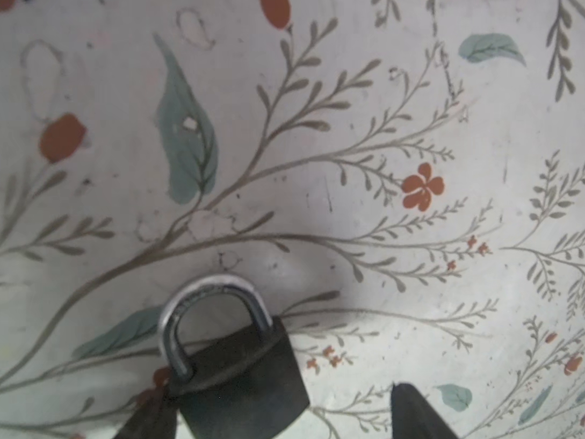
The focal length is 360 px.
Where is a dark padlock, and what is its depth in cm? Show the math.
Location: (237, 390)
Endpoints: (183, 286), (271, 438)
Span in pixels = sqrt((271 - 183)^2 + (438 - 286)^2) = 176 px
Physical span ≈ 4.5 cm
Distance = focal length * physical span / span in pixels = 360 * 4.5 / 176 = 9.2 cm
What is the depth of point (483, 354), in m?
0.145
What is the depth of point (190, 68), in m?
0.074
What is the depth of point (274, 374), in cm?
9.3
